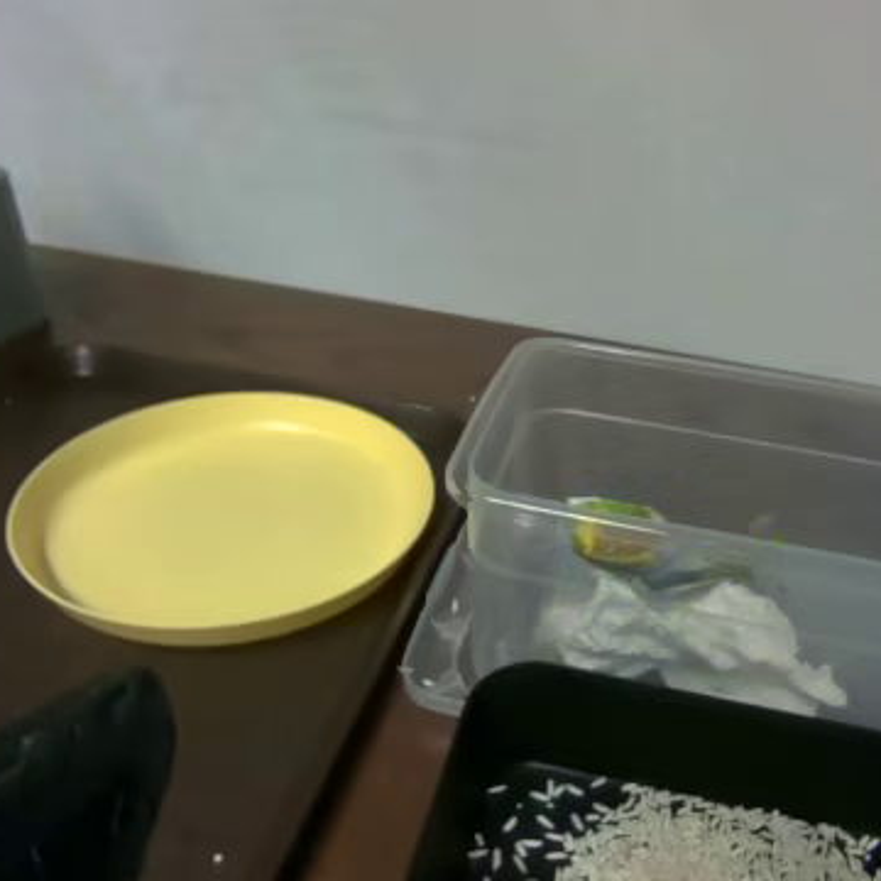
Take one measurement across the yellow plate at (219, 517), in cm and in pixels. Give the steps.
Actual size: about 18.1 cm
Edge pixels: (8, 540), (431, 498)
Apparent size = sqrt((431 - 8)^2 + (540 - 498)^2) = 425 px
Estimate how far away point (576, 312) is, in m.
0.609
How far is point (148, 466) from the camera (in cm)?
40.5
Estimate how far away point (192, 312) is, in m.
0.593
